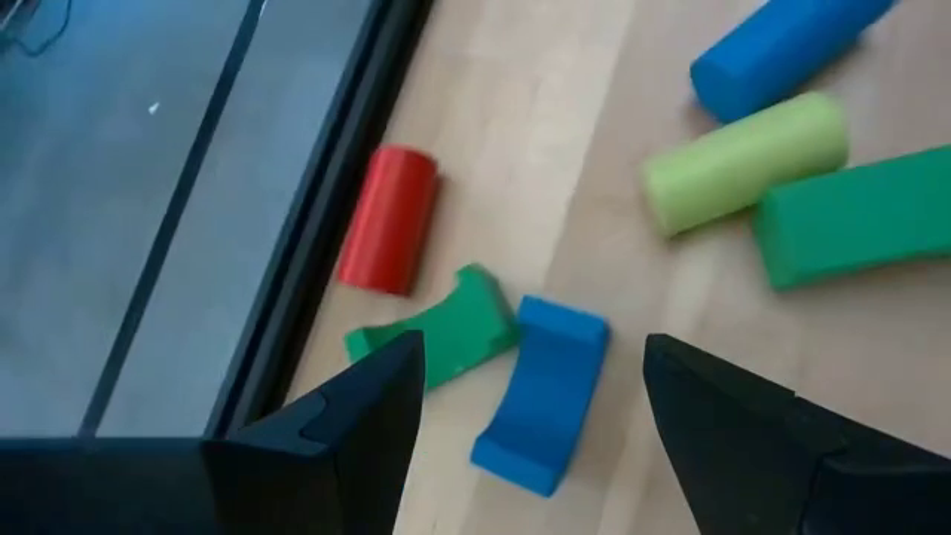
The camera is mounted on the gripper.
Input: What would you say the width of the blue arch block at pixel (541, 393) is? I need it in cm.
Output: 2.9 centimetres
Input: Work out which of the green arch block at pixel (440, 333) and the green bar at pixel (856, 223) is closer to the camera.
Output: the green bar
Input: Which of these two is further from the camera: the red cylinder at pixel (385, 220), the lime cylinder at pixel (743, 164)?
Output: the red cylinder
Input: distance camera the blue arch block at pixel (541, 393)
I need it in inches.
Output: 6.7 inches
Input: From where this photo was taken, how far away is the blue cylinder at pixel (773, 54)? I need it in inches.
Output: 6.2 inches
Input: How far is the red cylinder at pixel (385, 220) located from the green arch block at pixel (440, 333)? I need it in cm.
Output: 5.1 centimetres
